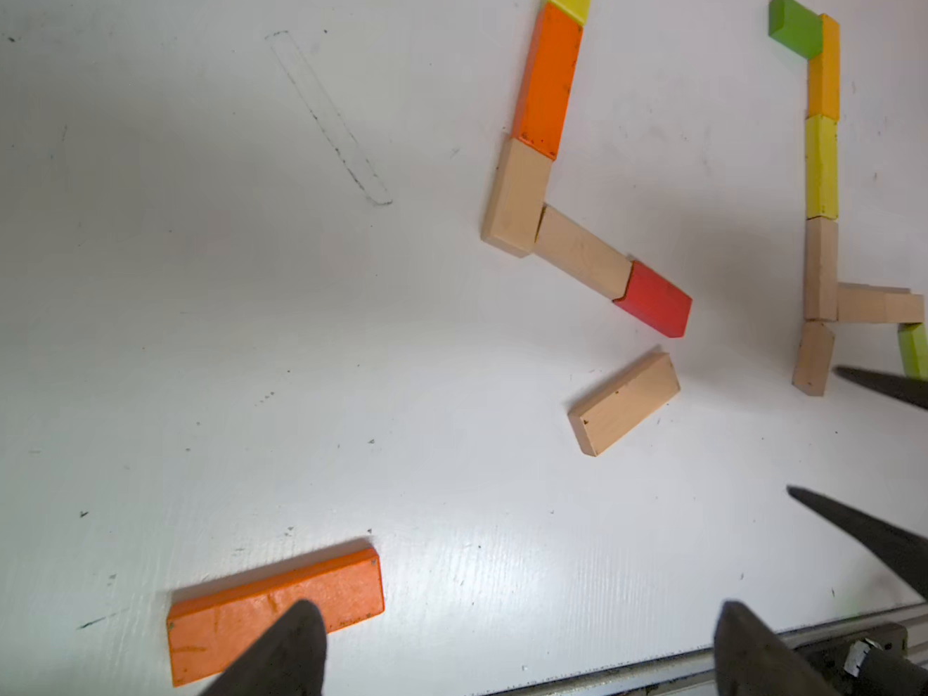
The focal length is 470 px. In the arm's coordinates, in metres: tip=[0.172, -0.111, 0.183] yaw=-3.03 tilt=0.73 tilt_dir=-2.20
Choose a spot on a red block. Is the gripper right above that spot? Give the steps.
Red block: pixel (656, 301)
Where the gripper would land: (347, 480)
Offset right in the picture ≈ 0.200 m
Offset up in the picture ≈ 0.098 m
Picture right, in the arm's axes = (cos(yaw), sin(yaw)) = (cos(-3.03), sin(-3.03)) = (-0.994, -0.111)
Picture up, in the arm's axes = (-sin(yaw), cos(yaw)) = (0.111, -0.994)
Move = offset right * picture right + offset up * picture up = 0.200 * (-0.994, -0.111) + 0.098 * (0.111, -0.994) = (-0.188, -0.120) m
Target = tip + move = (0.172, -0.111) + (-0.188, -0.120) = (-0.016, -0.231) m
Length of the move = sqrt((-0.188)^2 + (-0.120)^2) = 0.223 m
Lined up (within 0.02 m)? 0.223 >= 0.02, so no
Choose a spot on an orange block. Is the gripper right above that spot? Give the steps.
Orange block: pixel (216, 623)
Where the gripper would land: (347, 480)
Offset right in the picture ≈ -0.056 m
Offset up in the picture ≈ -0.051 m
Picture right, in the arm's axes = (cos(yaw), sin(yaw)) = (cos(-3.03), sin(-3.03)) = (-0.994, -0.111)
Picture up, in the arm's axes = (-sin(yaw), cos(yaw)) = (0.111, -0.994)
Move = offset right * picture right + offset up * picture up = -0.056 * (-0.994, -0.111) + (-0.051) * (0.111, -0.994) = (0.050, 0.057) m
Target = tip + move = (0.172, -0.111) + (0.050, 0.057) = (0.222, -0.054) m
Length of the move = sqrt(0.050^2 + 0.057^2) = 0.076 m
Lined up (within 0.02 m)? 0.076 >= 0.02, so no
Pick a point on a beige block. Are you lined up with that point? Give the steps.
Beige block: pixel (572, 249)
Where the gripper would land: (347, 480)
Offset right in the picture ≈ 0.132 m
Offset up in the picture ≈ 0.125 m
Picture right, in the arm's axes = (cos(yaw), sin(yaw)) = (cos(-3.03), sin(-3.03)) = (-0.994, -0.111)
Picture up, in the arm's axes = (-sin(yaw), cos(yaw)) = (0.111, -0.994)
Move = offset right * picture right + offset up * picture up = 0.132 * (-0.994, -0.111) + 0.125 * (0.111, -0.994) = (-0.117, -0.139) m
Target = tip + move = (0.172, -0.111) + (-0.117, -0.139) = (0.055, -0.250) m
Length of the move = sqrt((-0.117)^2 + (-0.139)^2) = 0.182 m
Lined up (within 0.02 m)? 0.182 >= 0.02, so no
